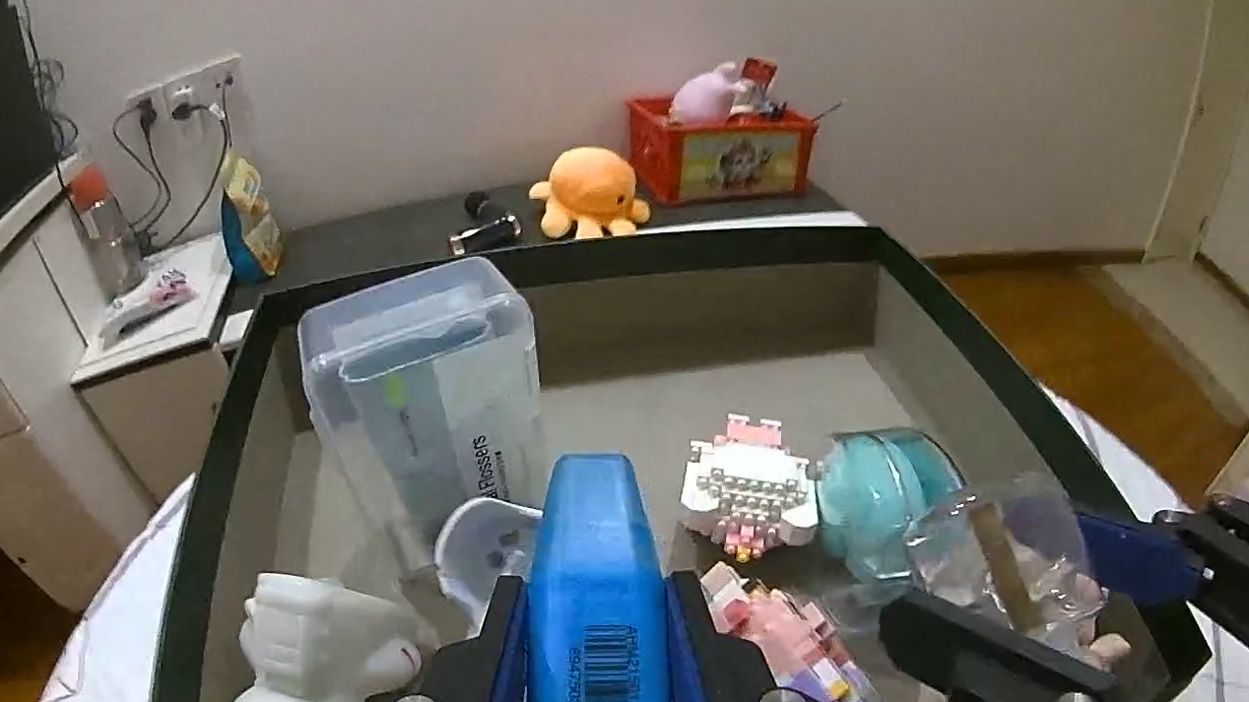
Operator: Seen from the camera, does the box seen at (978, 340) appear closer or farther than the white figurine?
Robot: farther
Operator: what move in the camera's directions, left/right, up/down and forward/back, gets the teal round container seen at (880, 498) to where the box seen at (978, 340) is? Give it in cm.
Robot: right by 7.2 / up by 5.5 / forward by 4.5
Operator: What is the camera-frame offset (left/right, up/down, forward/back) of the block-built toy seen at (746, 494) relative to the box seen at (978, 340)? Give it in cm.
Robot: left by 10.6 / down by 5.5 / back by 2.2
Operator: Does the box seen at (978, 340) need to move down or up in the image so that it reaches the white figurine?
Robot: down
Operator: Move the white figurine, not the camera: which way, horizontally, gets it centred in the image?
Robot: right
